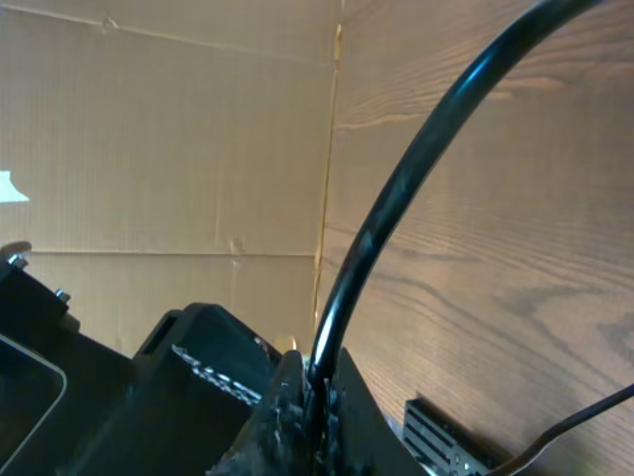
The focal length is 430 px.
Tell me the distance from the camera to point (587, 315). Roughly is fine.
approximately 38 centimeters
Need depth of point (324, 351) from the camera. Roughly is fine.
approximately 8 centimeters
What depth would a depth sensor at the camera report for point (443, 44)? Roughly is fine.
approximately 57 centimeters
I need to know which of point (613, 430) and point (502, 450) is farther from the camera.
point (502, 450)
Can you measure point (91, 447) to point (324, 351)? Roughly is fine.
approximately 9 centimeters
Distance, point (613, 430) to point (443, 44)? Roughly is fine.
approximately 47 centimeters
What's the distance from my viewpoint to point (231, 246)? Roughly is fine.
approximately 83 centimeters
Is point (91, 447) nearer than 20 centimeters to the camera or not? Yes or no?
yes
